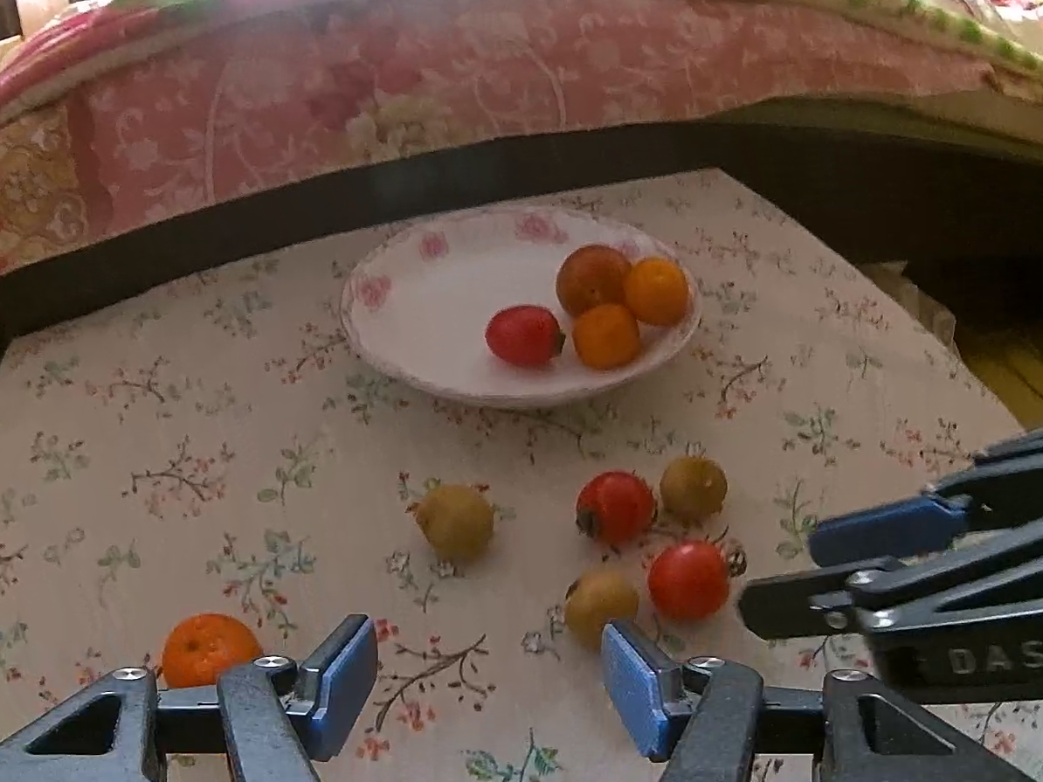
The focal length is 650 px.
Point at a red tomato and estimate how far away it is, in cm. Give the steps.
Pixel: (524, 335)
Edges: (485, 337), (564, 337)
Size in pixels = 564 - 485 = 79 px
True size ≈ 3.7 cm
Depth = focal length * true size / size in pixels = 650 * 3.7 / 79 = 30.4 cm
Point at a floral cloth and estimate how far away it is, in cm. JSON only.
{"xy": [147, 433], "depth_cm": 30.3}
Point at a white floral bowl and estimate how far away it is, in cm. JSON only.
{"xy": [391, 328], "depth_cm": 32.8}
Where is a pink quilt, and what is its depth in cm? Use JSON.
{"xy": [409, 66], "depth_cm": 36.9}
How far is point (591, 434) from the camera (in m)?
0.29
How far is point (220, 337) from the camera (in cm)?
35.8
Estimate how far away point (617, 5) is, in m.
0.38
